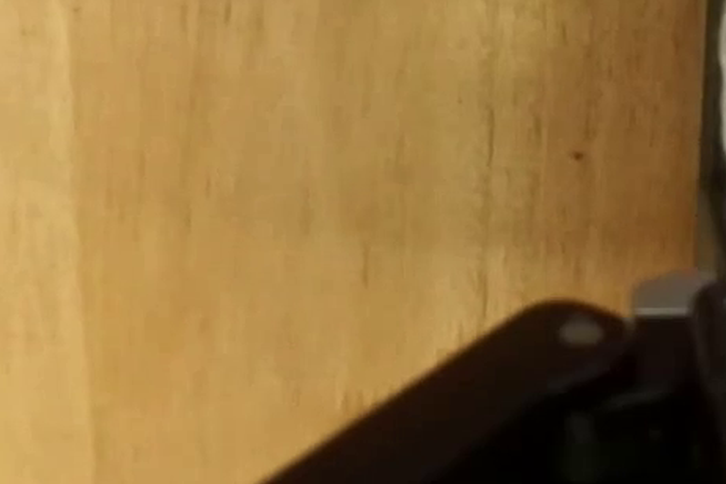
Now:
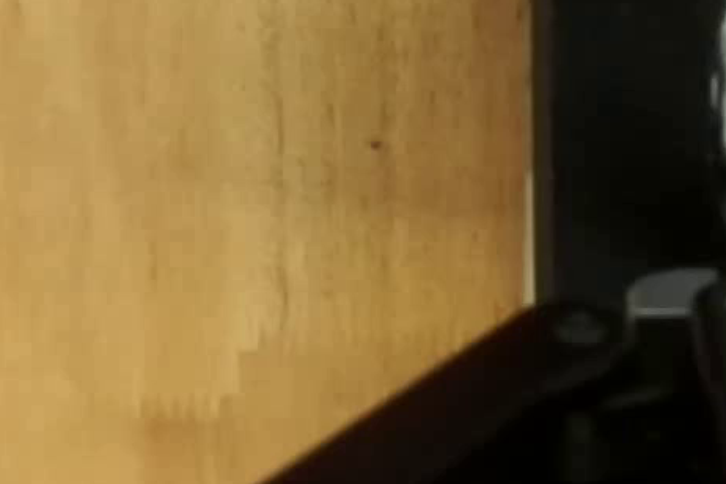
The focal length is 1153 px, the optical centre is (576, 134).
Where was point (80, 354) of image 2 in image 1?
[290, 350]
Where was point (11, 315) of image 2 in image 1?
[229, 311]
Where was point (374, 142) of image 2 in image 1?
[575, 153]
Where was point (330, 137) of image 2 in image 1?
[535, 148]
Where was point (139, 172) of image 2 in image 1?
[357, 178]
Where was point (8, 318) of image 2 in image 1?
[226, 314]
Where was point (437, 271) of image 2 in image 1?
[625, 276]
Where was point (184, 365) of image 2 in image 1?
[384, 362]
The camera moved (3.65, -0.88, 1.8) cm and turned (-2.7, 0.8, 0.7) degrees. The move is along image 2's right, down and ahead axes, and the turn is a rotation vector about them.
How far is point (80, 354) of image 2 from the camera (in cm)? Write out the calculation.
Match in image 1: (290, 350)
Lens distortion: small
Without the rotation = (290, 350) rotated by (2.7, -0.8, -0.7) degrees = (277, 298)
Disparity in x = 277 - 80 = 197 px
Pixels from centre = 277 - 576 = -299 px
Depth = (focal length * move right - pixels from centre * move ahead) / disparity = (1153 * 3.65 - (-299) * 1.8) / 197 = (4208.45 - (-538.2)) / 197 = 4746.65 / 197 = 24.1 cm
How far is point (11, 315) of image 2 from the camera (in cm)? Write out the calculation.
Match in image 1: (229, 311)
Lens distortion: small
Without the rotation = (229, 311) rotated by (2.7, -0.8, -0.7) degrees = (215, 261)
Disparity in x = 215 - 11 = 204 px
Pixels from centre = 215 - 576 = -361 px
Depth = (focal length * move right - pixels from centre * move ahead) / disparity = (1153 * 3.65 - (-361) * 1.8) / 204 = (4208.45 - (-649.8)) / 204 = 4858.25 / 204 = 23.8 cm
